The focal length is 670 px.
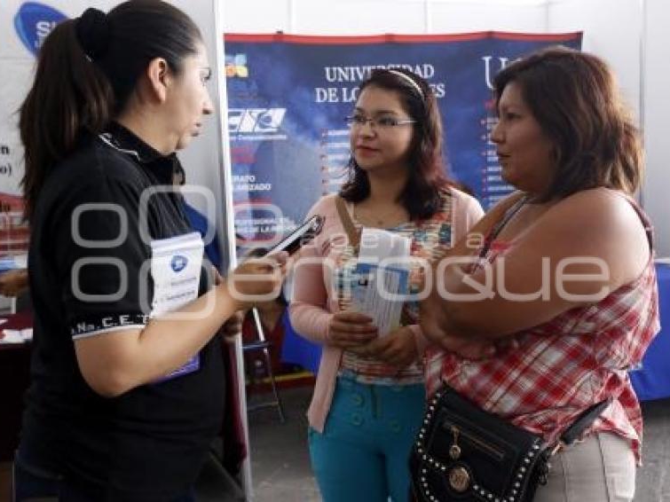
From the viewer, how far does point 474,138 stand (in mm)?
4425

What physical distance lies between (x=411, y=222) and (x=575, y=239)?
600mm

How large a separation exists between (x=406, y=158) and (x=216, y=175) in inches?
46.1

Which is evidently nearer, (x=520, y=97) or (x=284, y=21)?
(x=520, y=97)

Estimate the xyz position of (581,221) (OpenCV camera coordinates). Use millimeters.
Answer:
(357, -43, 977)

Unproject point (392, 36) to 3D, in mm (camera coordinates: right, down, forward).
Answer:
(361, -1342, 4199)

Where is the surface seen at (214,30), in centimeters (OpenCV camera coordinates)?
(-45, -82, 247)

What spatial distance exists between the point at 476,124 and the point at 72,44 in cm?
375

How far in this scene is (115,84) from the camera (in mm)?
981

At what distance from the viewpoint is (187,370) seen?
41.5 inches

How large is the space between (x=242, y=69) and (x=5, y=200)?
167 cm

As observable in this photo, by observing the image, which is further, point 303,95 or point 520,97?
point 303,95

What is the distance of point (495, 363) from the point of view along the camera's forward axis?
110 centimetres

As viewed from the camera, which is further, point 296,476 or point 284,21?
point 284,21

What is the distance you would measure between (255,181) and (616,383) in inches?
119

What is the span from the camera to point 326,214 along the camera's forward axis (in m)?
1.63

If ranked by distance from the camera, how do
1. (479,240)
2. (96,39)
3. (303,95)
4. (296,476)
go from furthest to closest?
(303,95)
(296,476)
(479,240)
(96,39)

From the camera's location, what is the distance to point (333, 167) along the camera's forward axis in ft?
13.4

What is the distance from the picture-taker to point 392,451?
143 cm

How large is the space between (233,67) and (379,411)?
9.40ft

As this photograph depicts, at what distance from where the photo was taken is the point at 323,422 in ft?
4.91

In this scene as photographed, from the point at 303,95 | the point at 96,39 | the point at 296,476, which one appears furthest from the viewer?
the point at 303,95

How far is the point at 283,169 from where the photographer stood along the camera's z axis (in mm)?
3956
